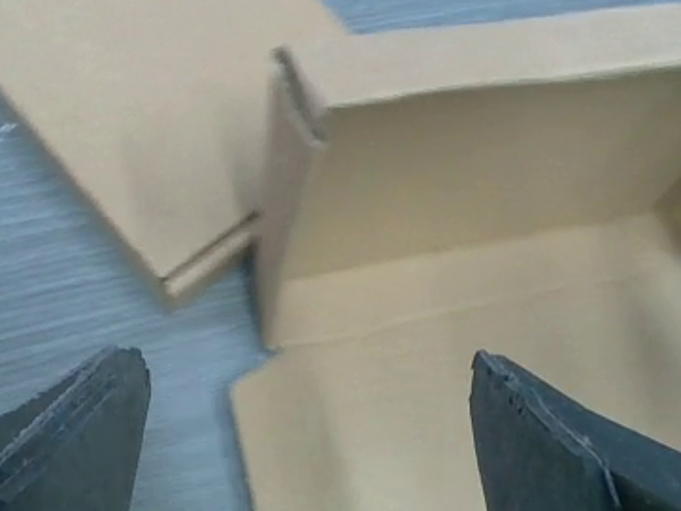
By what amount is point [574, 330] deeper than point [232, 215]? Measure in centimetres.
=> 4.4
